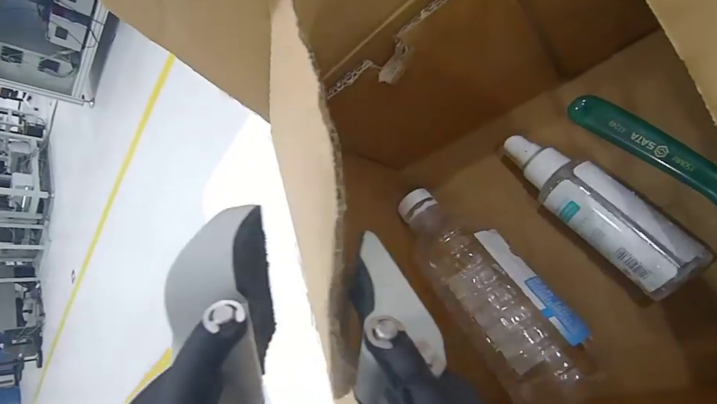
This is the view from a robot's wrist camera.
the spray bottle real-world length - 142 millimeters
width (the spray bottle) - 39 millimeters
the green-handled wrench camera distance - 209 millimeters
